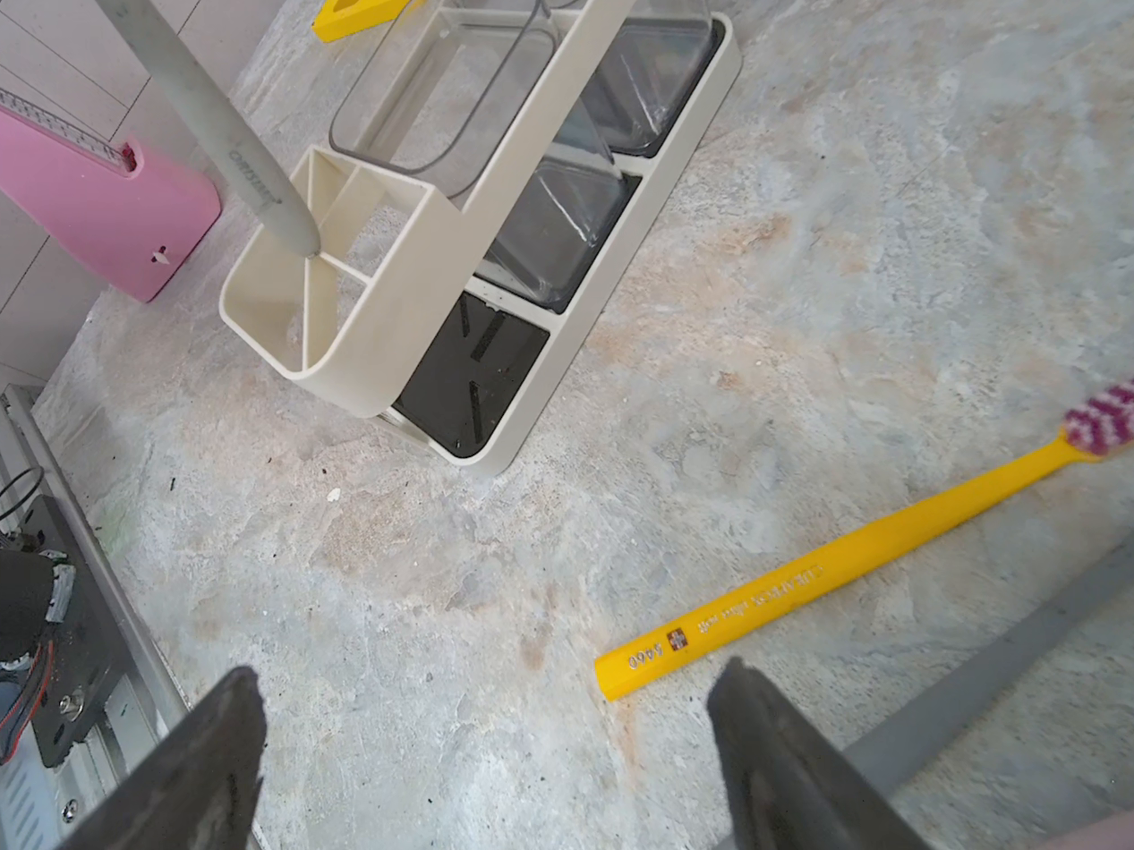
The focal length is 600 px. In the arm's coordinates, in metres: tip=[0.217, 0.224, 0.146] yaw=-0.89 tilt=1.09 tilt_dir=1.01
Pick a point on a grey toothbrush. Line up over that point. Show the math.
Grey toothbrush: at (901, 745)
Going straight down, the gripper lands at: (713, 716)
Error right in the picture ≈ 0.051 m
Error up in the picture ≈ -0.007 m
Picture right, in the arm's axes = (cos(yaw), sin(yaw)) = (cos(-0.89), sin(-0.89)) = (0.629, -0.777)
Picture up, in the arm's axes = (-sin(yaw), cos(yaw)) = (0.777, 0.629)
Move = error right * picture right + error up * picture up = 0.051 * (0.629, -0.777) + (-0.007) * (0.777, 0.629) = (0.027, -0.044) m
New position = tip + move = (0.217, 0.224) + (0.027, -0.044) = (0.244, 0.180) m
Length of the move = sqrt(0.027^2 + (-0.044)^2) = 0.052 m
Lined up already (within 0.02 m)? 0.052 >= 0.02, so no
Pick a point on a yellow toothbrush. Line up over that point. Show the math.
Yellow toothbrush: at (1121, 413)
Going straight down, the gripper lands at: (713, 716)
Error right in the picture ≈ 0.122 m
Error up in the picture ≈ 0.066 m
Picture right, in the arm's axes = (cos(yaw), sin(yaw)) = (cos(-0.89), sin(-0.89)) = (0.629, -0.777)
Picture up, in the arm's axes = (-sin(yaw), cos(yaw)) = (0.777, 0.629)
Move = error right * picture right + error up * picture up = 0.122 * (0.629, -0.777) + 0.066 * (0.777, 0.629) = (0.128, -0.053) m
New position = tip + move = (0.217, 0.224) + (0.128, -0.053) = (0.345, 0.171) m
Length of the move = sqrt(0.128^2 + (-0.053)^2) = 0.139 m
Lined up already (within 0.02 m)? 0.139 >= 0.02, so no
